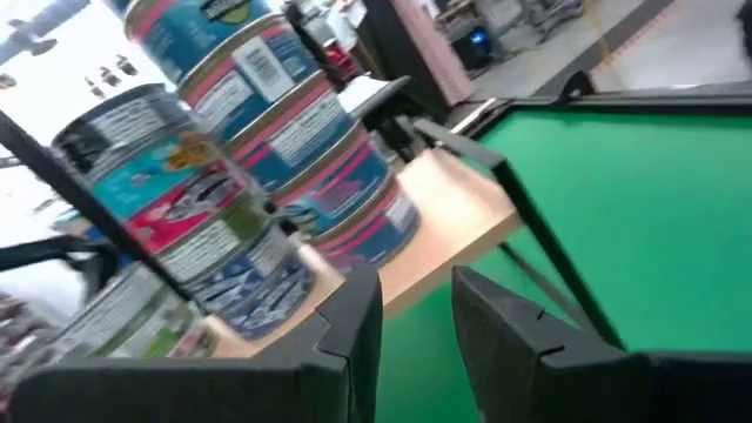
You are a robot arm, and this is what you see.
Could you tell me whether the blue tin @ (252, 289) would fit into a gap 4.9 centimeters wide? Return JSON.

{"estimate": false}

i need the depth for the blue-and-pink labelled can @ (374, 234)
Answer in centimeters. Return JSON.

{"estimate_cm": 26.1}

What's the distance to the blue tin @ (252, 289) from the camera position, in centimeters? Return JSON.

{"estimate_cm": 28.2}

